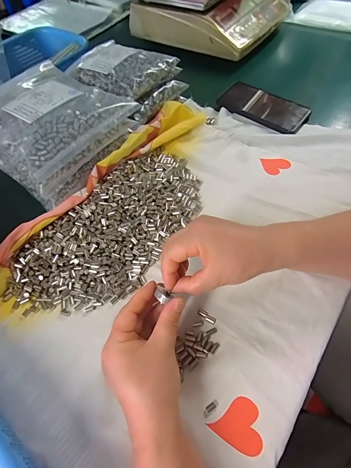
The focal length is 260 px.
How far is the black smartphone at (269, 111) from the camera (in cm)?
48.9
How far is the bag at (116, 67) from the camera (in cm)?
46.8
